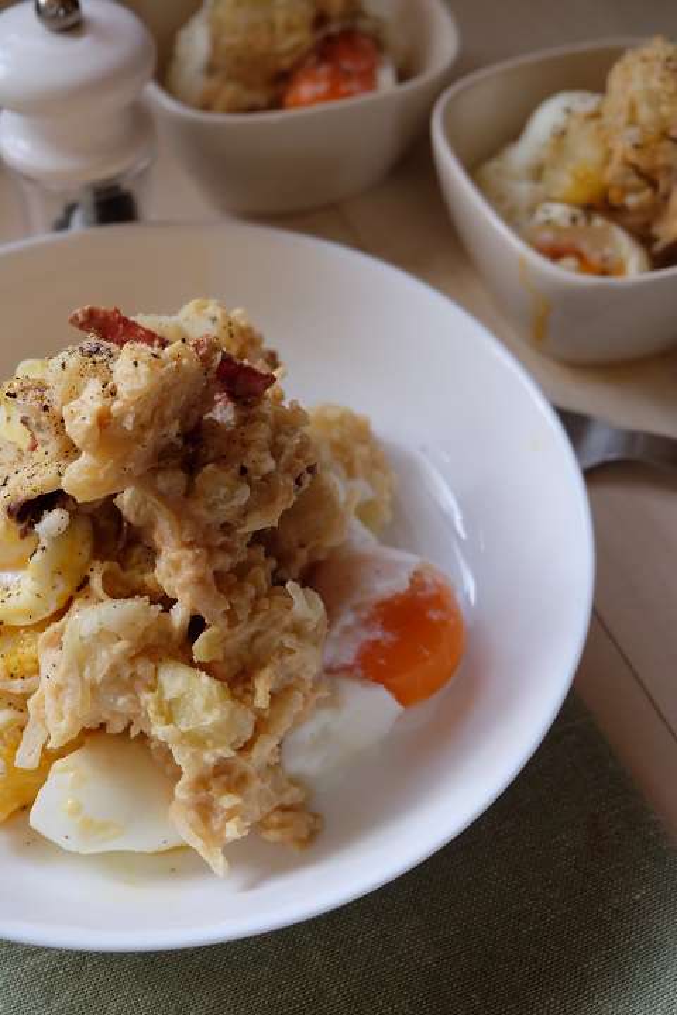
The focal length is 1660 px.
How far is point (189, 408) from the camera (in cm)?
40.4
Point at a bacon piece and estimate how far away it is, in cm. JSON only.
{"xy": [113, 327], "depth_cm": 43.0}
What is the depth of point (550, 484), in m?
0.473
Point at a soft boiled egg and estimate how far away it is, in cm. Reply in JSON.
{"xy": [389, 619], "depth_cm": 44.0}
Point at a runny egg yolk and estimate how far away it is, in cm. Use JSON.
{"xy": [413, 639], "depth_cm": 44.1}
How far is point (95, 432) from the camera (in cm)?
38.5
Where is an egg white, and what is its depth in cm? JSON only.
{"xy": [107, 800], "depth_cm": 40.5}
